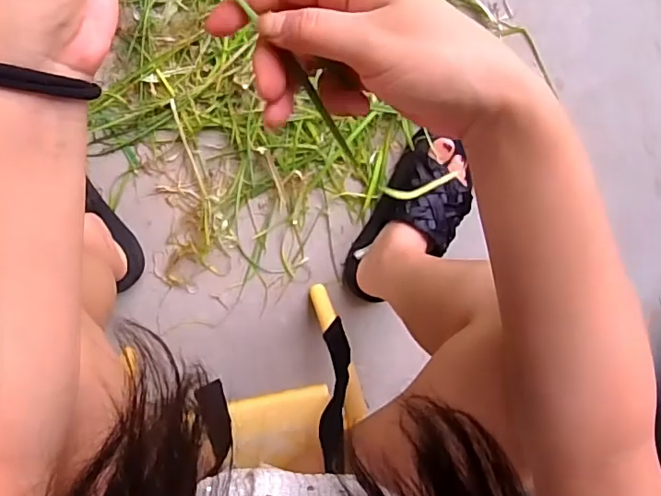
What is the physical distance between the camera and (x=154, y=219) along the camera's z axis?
0.737 m

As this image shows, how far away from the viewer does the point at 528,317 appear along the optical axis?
264 mm

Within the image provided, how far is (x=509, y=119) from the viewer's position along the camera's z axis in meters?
0.225

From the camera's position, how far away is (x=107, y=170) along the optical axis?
2.329 feet

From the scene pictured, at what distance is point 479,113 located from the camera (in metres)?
0.224

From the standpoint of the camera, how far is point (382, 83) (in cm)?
22.1

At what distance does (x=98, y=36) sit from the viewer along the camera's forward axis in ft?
0.673
